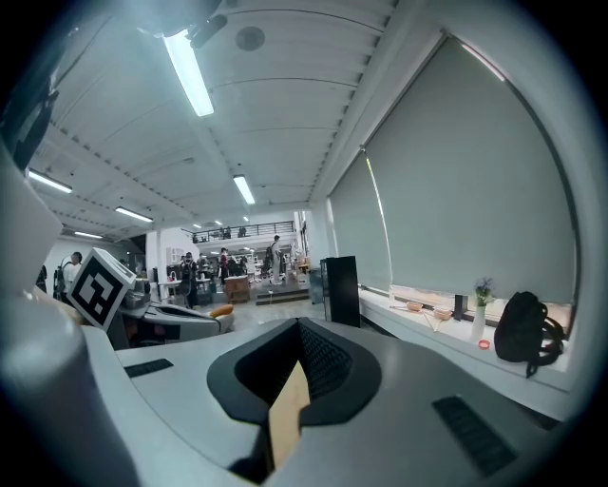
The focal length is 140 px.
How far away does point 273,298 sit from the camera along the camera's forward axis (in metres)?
3.581

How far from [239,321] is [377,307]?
7.673 ft

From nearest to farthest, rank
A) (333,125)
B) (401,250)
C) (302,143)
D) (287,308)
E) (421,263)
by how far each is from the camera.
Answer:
(421,263) < (401,250) < (333,125) < (302,143) < (287,308)

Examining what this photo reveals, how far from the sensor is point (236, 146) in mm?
1774

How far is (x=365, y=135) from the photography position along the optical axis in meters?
1.500

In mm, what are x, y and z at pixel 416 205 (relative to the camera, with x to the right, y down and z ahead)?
(1090, -384, 1113)

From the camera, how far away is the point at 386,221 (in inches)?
62.07

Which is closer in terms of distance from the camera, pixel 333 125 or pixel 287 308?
pixel 333 125

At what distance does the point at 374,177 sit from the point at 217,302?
4.471 meters

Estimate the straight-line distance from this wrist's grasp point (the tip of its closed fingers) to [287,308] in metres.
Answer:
3.171

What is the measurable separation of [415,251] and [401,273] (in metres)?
0.330

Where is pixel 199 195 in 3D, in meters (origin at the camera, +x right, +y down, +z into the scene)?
(-2.294, -1.166, 2.780)

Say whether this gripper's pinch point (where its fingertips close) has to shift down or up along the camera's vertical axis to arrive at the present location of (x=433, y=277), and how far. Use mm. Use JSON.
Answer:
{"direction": "down", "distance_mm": 218}

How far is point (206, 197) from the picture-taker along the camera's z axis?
9.632ft

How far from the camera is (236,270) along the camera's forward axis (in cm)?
429.7

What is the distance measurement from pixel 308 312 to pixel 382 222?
2.070 metres

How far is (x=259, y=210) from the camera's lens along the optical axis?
3896 millimetres

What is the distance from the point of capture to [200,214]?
12.117ft

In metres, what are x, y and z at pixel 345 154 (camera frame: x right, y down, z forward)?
(0.703, -1.455, 1.991)

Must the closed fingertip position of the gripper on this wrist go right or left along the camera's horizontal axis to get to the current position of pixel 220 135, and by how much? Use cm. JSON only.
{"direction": "left", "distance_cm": 106.3}

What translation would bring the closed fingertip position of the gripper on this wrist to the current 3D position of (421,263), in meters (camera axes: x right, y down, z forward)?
(1.153, 0.111, 1.022)

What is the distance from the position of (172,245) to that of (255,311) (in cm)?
387.5

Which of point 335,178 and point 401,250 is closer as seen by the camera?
point 401,250

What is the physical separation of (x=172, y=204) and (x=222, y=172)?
1.901 meters

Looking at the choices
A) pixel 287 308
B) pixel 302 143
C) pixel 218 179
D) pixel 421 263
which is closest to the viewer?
pixel 421 263

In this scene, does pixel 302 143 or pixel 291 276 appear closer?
pixel 302 143

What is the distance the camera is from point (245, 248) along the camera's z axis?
491.7cm
